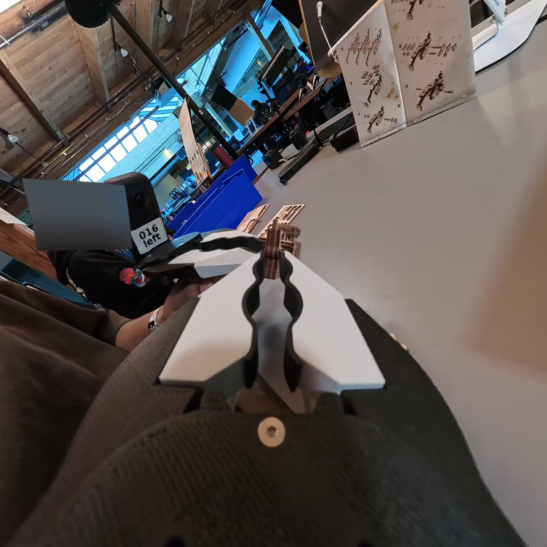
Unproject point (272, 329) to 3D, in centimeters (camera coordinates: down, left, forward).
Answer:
(6.7, 0.2, 27.7)

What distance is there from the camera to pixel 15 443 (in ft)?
0.503

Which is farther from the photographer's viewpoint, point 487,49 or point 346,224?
point 487,49

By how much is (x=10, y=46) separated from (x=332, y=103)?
395.7 centimetres

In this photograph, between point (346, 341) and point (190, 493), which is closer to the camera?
point (190, 493)

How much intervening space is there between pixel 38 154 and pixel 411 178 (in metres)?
6.851

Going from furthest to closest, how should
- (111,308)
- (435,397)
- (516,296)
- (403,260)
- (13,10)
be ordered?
(13,10), (111,308), (403,260), (516,296), (435,397)

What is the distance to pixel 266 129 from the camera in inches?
101.12

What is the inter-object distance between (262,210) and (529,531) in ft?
1.976

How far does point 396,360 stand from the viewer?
7.0cm

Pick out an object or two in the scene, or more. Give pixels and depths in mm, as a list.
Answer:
- upright instruction card [414,68]: 329 mm
- blue bin [219,201]: 658 mm

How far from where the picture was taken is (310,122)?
2220 millimetres

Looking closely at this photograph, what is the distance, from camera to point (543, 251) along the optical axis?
145 mm

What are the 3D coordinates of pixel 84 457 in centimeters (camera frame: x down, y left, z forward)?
(3.9, 4.1, 4.9)

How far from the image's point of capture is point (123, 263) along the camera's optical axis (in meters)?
1.021

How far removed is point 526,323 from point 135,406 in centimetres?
19.0

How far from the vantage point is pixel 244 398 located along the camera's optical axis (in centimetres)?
23.6

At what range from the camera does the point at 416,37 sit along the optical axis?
31.1 cm
